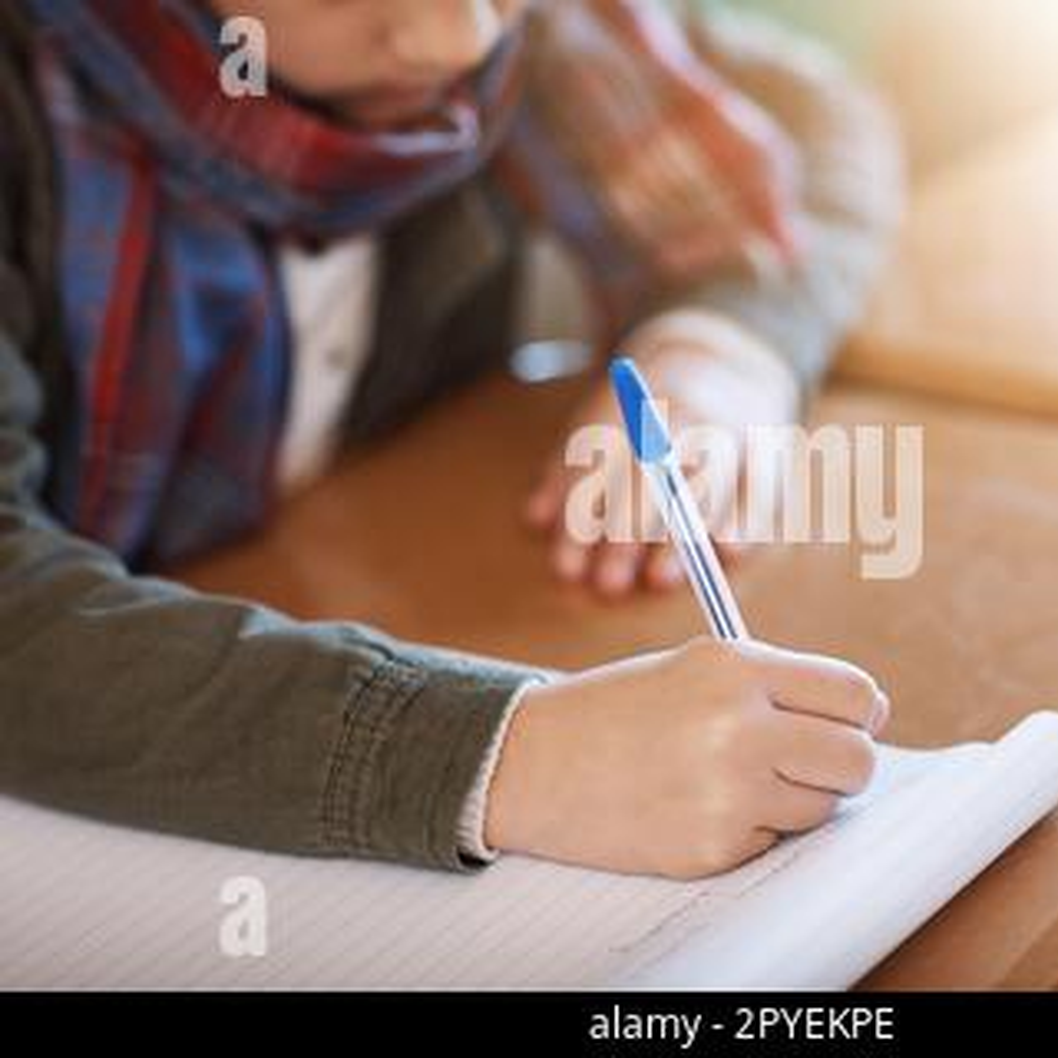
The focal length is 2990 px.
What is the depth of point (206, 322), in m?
1.026
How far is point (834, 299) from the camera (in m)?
1.166
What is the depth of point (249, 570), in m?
1.016
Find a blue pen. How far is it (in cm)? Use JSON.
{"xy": [676, 500], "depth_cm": 83.0}
